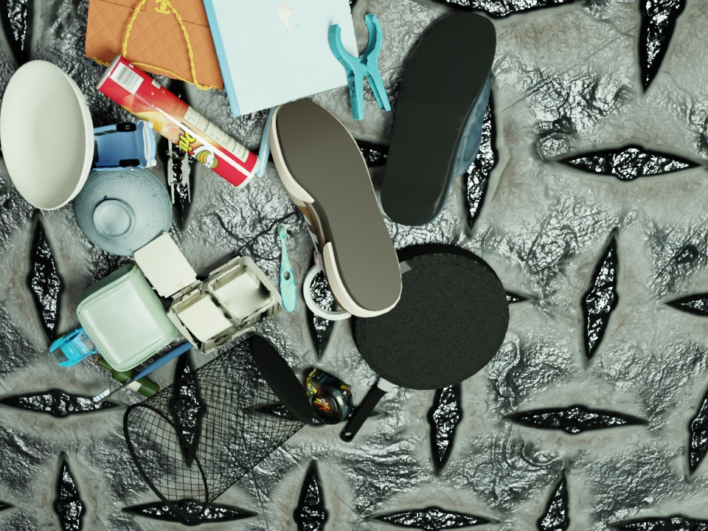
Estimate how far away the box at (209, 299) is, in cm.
94.1
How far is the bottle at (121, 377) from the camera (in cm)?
101.4
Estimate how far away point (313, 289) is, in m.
0.959
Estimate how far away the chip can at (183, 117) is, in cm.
84.5
